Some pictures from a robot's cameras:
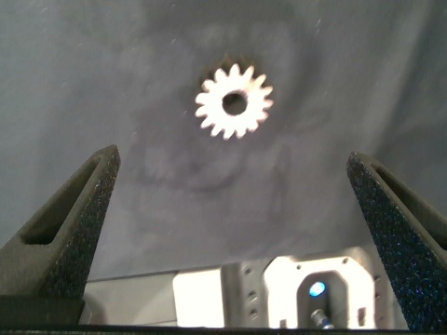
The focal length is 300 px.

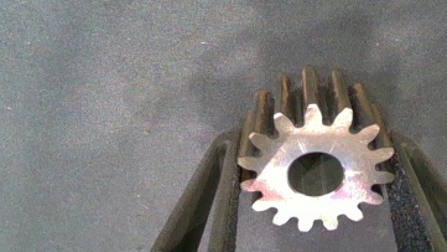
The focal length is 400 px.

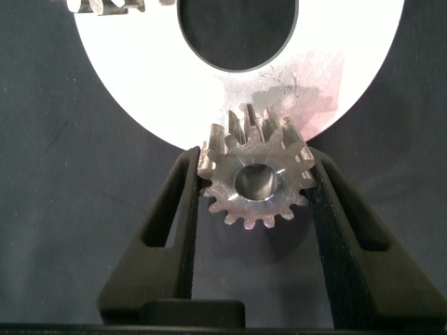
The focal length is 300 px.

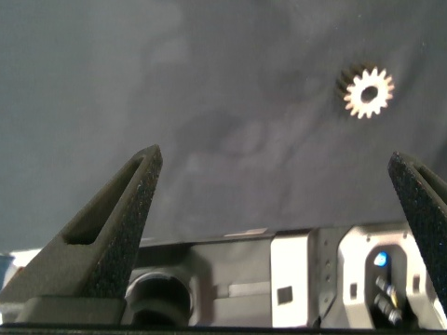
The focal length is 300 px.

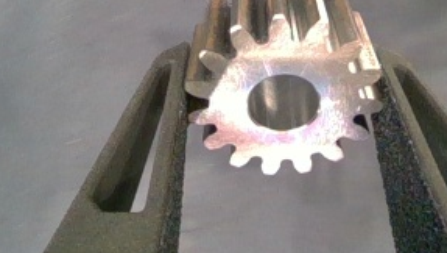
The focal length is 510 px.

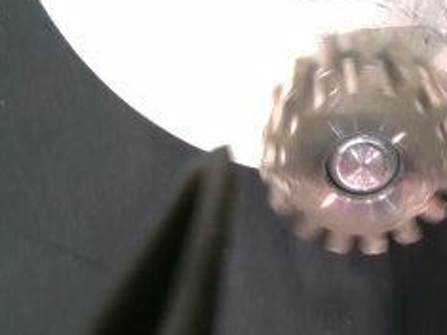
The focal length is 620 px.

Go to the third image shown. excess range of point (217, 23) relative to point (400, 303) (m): 0.068
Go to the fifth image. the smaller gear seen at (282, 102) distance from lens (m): 0.109
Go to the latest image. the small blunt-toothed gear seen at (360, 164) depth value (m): 0.117
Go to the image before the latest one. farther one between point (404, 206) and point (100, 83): point (100, 83)
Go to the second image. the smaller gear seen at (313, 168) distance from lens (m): 0.110
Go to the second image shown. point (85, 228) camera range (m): 0.158
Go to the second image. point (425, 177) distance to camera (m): 0.095
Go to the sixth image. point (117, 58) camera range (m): 0.149
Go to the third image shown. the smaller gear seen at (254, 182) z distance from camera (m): 0.109
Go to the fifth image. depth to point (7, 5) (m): 0.179
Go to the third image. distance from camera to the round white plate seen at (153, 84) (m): 0.141
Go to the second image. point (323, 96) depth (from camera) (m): 0.110
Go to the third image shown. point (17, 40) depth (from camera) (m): 0.137
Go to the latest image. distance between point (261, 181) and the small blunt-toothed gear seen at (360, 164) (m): 0.049
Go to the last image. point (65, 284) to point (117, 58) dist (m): 0.072
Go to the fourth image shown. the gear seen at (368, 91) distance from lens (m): 0.241
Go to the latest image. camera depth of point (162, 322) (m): 0.083
